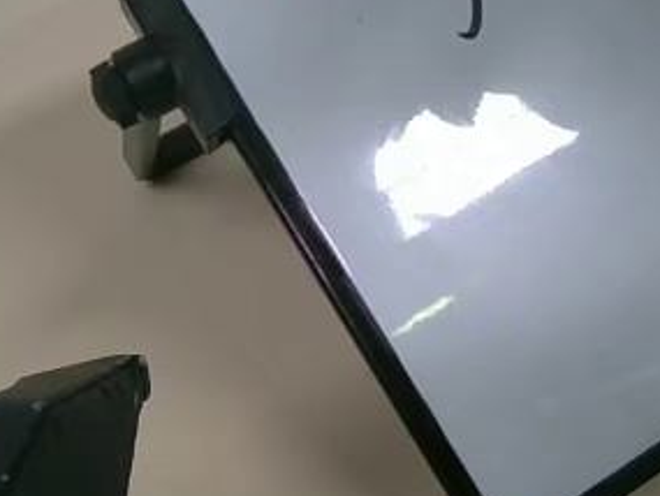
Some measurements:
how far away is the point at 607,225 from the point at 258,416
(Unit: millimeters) 85 mm.
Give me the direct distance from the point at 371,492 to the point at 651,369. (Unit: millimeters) 59 mm.
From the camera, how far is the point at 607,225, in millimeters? 173 mm.
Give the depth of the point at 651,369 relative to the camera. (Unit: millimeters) 166 mm.
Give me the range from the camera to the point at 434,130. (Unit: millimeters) 174 mm.
